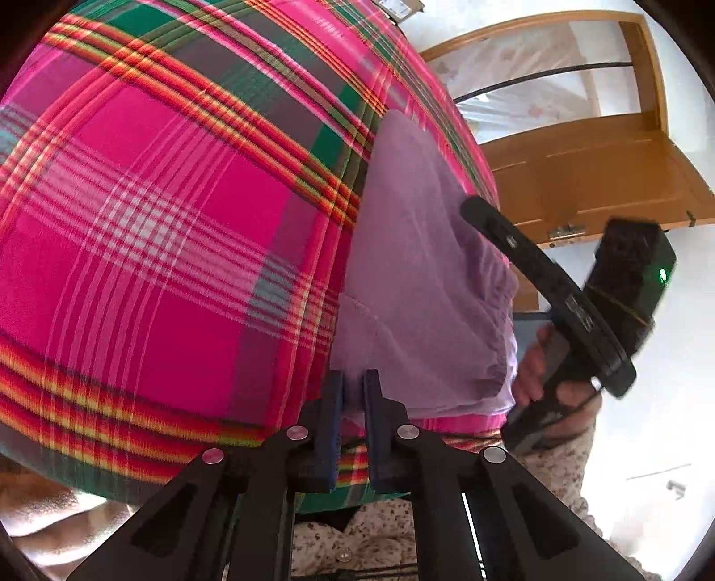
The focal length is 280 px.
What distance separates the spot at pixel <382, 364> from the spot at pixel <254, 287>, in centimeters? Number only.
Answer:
7.9
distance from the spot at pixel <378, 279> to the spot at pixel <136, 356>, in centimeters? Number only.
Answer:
12.3
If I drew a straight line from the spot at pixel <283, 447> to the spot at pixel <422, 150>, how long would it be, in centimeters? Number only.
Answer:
21.4
